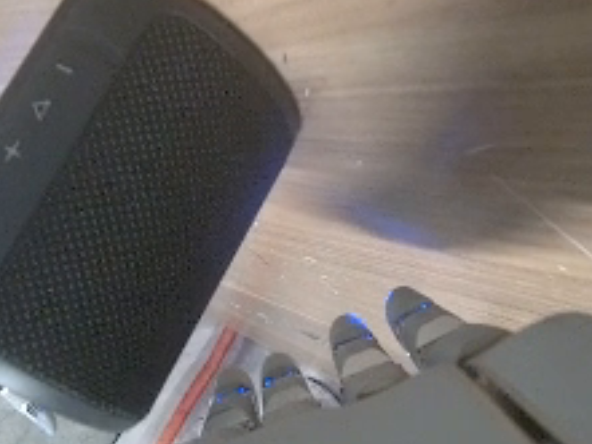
Q1. nearer the camera? pixel x=368, y=247 or pixel x=558, y=167
[1] pixel x=368, y=247
[2] pixel x=558, y=167
A1. [2] pixel x=558, y=167

Q2. nearer the camera? the speaker at x=111, y=193 or pixel x=68, y=423
[1] pixel x=68, y=423
[2] the speaker at x=111, y=193
A2. [2] the speaker at x=111, y=193

Q3. nearer the camera? pixel x=20, y=94 or pixel x=416, y=172
[1] pixel x=20, y=94
[2] pixel x=416, y=172
A3. [1] pixel x=20, y=94

Q4. How far does the camera sit from pixel x=510, y=68?
[1] 12.1 centimetres
[2] 22.2 centimetres
A4. [1] 12.1 centimetres

Q5. What's the distance between the speaker at x=111, y=193 and pixel x=20, y=94?
[1] 2.2 centimetres
[2] 3.4 centimetres
[3] 1.4 centimetres
[4] 5.5 centimetres
A5. [2] 3.4 centimetres

